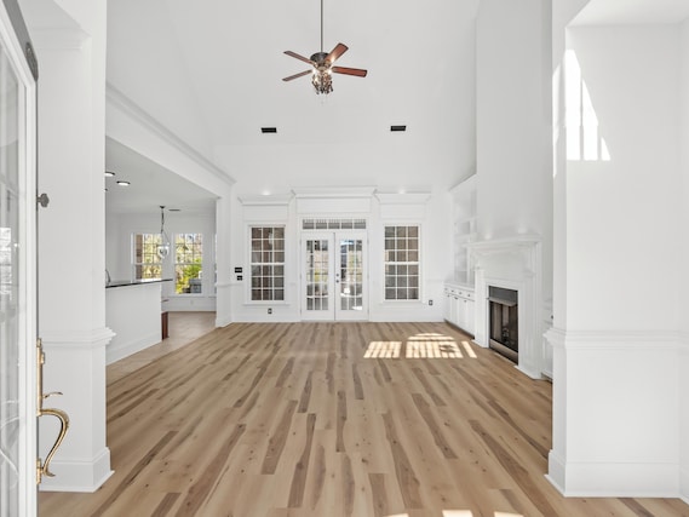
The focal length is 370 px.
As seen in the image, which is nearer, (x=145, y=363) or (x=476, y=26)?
(x=145, y=363)

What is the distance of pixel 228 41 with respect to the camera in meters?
6.44

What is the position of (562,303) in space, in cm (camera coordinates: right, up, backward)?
(123, -25, -215)

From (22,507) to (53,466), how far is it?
4.20 feet

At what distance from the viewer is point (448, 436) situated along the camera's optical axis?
107 inches

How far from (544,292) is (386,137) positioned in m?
5.06

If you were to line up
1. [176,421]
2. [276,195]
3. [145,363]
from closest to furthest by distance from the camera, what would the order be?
1. [176,421]
2. [145,363]
3. [276,195]

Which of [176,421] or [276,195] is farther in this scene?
[276,195]

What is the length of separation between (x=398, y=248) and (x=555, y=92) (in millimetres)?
5858

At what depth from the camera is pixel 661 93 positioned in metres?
2.10

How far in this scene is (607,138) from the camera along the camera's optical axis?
6.87 feet

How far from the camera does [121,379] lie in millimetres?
3944

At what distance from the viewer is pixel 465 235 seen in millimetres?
7419

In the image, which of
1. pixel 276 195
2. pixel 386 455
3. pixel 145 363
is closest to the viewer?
pixel 386 455

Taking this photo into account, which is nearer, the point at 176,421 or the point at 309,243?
the point at 176,421

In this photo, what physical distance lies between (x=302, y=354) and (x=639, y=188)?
4.19m

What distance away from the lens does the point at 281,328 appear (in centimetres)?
719

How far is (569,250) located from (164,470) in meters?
2.68

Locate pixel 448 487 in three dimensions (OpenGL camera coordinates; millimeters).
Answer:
(575, -1270, -2091)

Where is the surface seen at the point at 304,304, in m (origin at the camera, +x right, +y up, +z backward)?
(-0.87, -0.99, -7.98)

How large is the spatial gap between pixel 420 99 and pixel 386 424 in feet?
20.8

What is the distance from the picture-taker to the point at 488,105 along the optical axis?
5.37 m

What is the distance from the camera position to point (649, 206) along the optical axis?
6.87 ft
